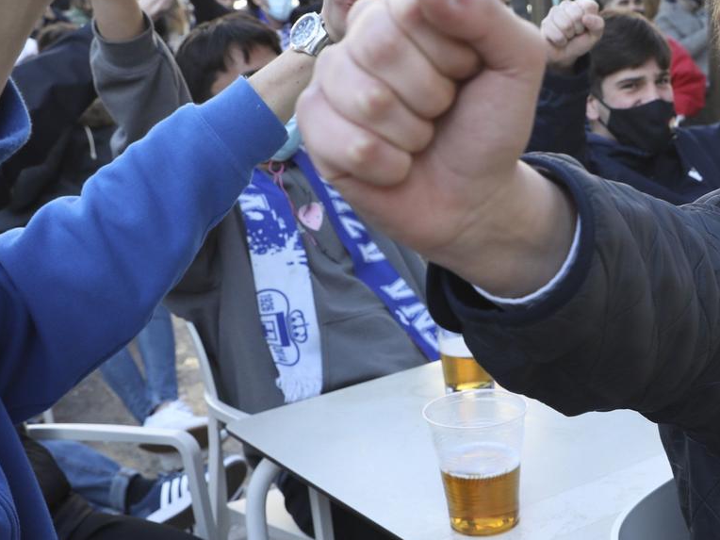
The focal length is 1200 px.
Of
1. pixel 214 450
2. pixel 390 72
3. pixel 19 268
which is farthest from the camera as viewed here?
pixel 214 450

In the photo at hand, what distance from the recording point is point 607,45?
11.5 ft

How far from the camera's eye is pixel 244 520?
10.1 ft

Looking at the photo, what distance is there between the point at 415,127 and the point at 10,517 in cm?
89

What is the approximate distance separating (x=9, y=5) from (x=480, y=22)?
0.36 m

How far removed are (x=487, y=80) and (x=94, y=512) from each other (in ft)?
6.60

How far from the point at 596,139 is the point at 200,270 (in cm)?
131

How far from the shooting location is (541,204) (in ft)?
2.58

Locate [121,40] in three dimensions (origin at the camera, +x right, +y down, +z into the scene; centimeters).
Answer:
(-54, -53, 299)

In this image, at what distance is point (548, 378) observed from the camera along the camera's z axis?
0.83 m

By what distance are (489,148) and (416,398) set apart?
1835mm

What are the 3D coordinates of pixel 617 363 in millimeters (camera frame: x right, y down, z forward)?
(180, 65, 832)

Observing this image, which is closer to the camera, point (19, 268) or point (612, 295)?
point (612, 295)

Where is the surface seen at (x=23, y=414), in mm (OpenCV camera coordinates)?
(-412, 183, 1608)

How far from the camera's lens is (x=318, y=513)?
238 cm

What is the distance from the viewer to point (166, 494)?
309 centimetres

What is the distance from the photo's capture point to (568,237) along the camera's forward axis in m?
0.81

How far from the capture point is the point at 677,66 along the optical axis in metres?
5.49

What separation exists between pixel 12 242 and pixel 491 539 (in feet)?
2.61

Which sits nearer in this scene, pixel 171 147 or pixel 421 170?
pixel 421 170

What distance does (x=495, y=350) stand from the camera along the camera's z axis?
2.68 ft

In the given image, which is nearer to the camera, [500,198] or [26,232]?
[500,198]

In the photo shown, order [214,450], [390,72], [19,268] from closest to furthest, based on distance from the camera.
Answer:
[390,72]
[19,268]
[214,450]
